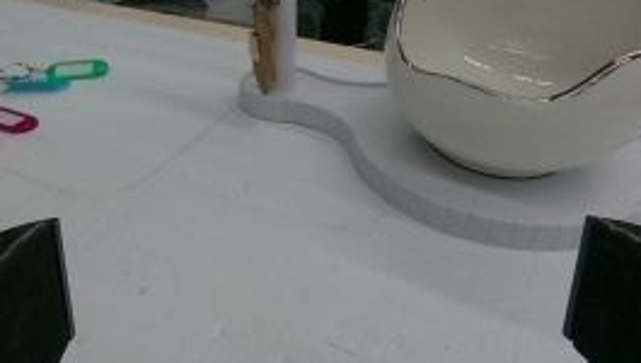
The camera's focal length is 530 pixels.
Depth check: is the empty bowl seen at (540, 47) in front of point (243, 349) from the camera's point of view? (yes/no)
No.

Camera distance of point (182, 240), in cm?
24.9 cm.

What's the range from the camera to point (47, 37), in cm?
46.9 cm.

